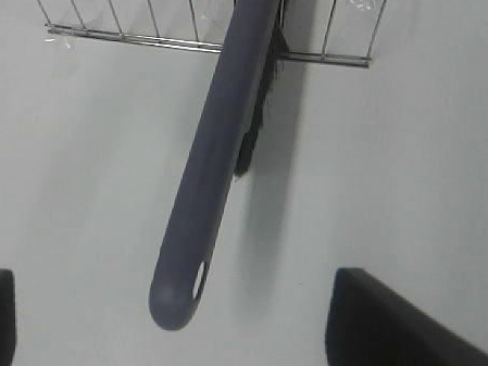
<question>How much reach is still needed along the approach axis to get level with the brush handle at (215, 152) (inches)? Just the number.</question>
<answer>8.1</answer>
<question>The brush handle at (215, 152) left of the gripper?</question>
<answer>nope</answer>
